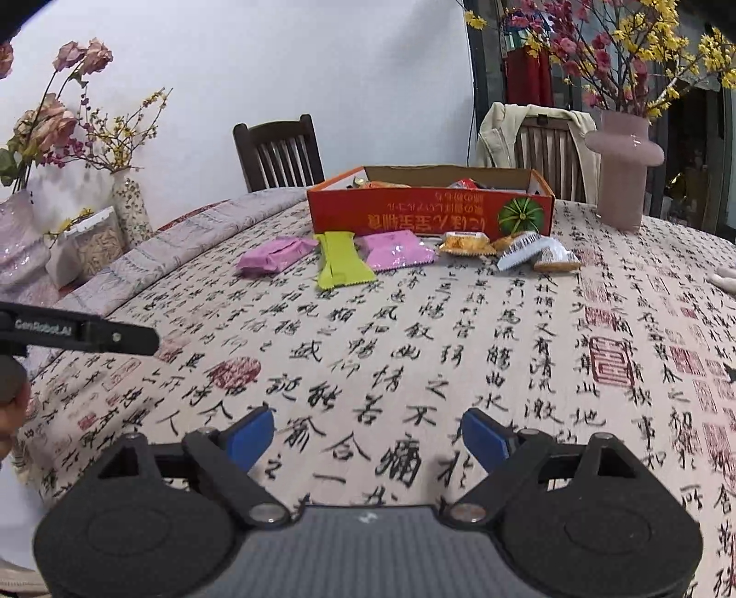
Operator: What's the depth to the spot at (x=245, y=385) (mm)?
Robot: 225 mm
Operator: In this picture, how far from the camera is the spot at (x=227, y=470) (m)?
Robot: 0.069 m
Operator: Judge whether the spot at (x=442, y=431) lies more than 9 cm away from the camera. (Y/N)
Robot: Y
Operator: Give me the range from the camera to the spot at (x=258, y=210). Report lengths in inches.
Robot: 23.6 in
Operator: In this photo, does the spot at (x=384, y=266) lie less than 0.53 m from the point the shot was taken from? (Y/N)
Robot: Y
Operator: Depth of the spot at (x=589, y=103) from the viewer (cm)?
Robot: 35.4 cm
